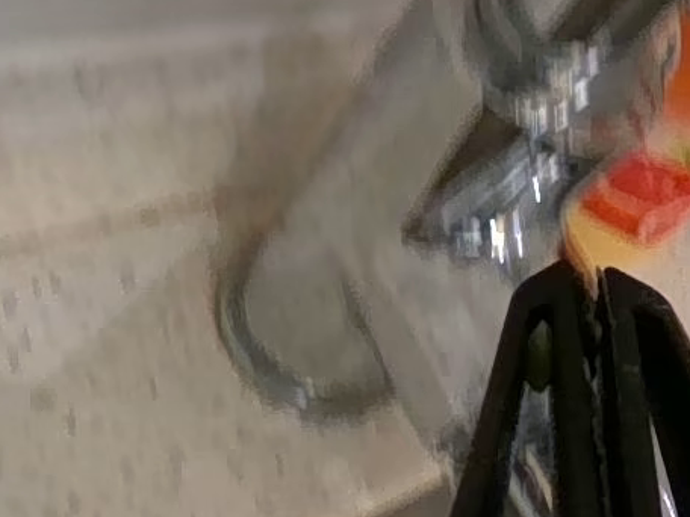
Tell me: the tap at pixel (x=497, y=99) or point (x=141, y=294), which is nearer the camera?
tap at pixel (x=497, y=99)
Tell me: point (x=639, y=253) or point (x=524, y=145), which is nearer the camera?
point (x=524, y=145)
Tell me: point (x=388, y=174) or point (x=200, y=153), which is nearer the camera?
point (x=388, y=174)
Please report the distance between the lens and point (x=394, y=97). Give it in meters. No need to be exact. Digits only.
0.19
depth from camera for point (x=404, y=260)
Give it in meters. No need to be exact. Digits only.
0.20
